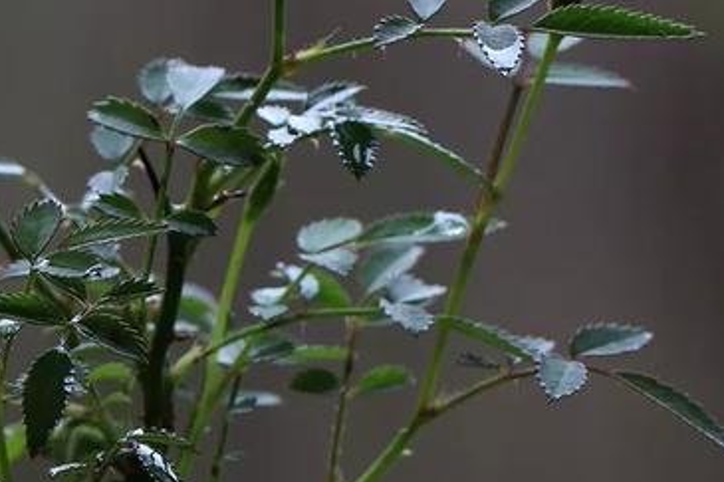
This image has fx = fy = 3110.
Q1. What depth would a depth sensor at the camera report for the green leaf at (611, 22)?
A1. 28.3 cm

Q2. Give me the depth of the miniature rose plant at (203, 173).
A2. 29.8 cm

